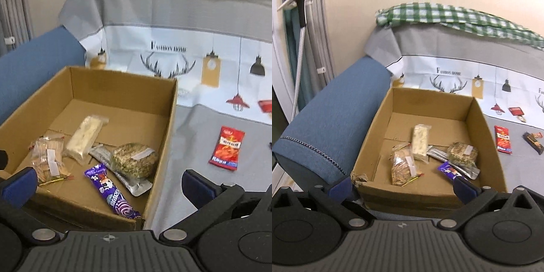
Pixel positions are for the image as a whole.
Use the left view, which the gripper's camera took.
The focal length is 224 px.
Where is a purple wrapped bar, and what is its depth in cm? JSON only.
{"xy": [112, 194], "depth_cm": 33.6}
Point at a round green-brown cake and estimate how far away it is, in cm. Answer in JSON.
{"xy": [136, 156], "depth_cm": 38.5}
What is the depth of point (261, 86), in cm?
59.8
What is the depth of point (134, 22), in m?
0.712
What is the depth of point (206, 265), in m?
0.042
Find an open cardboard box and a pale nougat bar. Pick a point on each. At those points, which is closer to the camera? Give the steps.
Open cardboard box: pixel (169, 133), depth ≈ 33.9 cm
Pale nougat bar: pixel (87, 136), depth ≈ 45.0 cm
Depths: 33.9 < 45.0
Closer to the camera: open cardboard box
